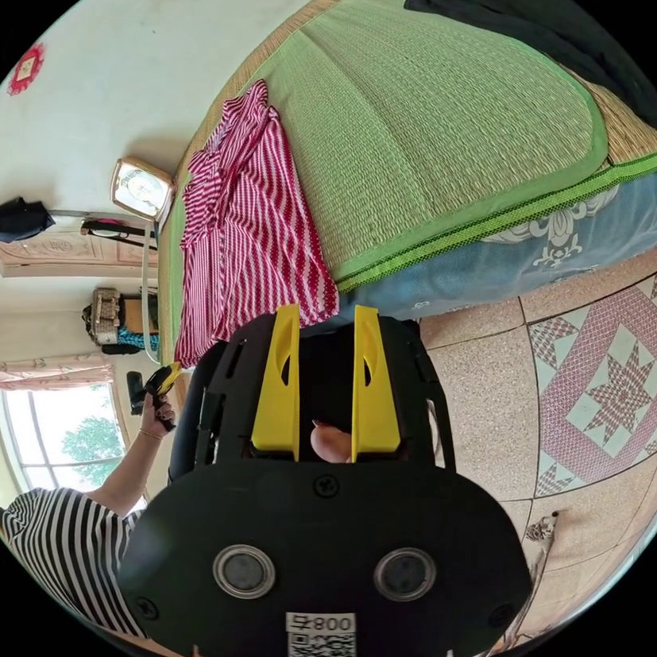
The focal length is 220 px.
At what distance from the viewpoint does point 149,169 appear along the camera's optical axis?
1.780ft

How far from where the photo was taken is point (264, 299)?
237 millimetres

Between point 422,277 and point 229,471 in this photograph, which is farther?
point 422,277

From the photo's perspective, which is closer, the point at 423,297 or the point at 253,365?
the point at 253,365

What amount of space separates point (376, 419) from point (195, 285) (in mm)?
480

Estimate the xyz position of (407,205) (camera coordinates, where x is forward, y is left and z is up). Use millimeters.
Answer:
(135, -55, 85)

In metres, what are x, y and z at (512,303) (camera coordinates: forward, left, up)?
(0.425, -0.442, 0.054)

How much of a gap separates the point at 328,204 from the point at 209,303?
282mm

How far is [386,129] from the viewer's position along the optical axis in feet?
0.445

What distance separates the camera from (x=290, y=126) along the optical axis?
0.217 metres

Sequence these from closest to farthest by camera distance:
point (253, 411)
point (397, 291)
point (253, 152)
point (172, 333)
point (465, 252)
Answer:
point (253, 411) → point (465, 252) → point (397, 291) → point (253, 152) → point (172, 333)

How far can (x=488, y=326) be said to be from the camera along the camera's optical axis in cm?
46.5

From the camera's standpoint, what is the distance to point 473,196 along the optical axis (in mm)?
106

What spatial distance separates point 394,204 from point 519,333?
50.1cm

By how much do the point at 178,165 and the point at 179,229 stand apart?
40.2 cm

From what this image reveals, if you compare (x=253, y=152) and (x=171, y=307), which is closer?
(x=253, y=152)

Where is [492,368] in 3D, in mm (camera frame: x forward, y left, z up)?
(461, -403, -103)

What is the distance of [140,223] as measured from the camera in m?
0.812

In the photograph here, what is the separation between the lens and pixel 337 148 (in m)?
0.172

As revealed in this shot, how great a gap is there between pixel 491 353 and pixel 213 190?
71.9 centimetres

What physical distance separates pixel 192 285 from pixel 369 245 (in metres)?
0.432

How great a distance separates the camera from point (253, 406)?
0.069 meters

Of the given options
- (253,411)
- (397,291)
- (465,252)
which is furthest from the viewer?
(397,291)
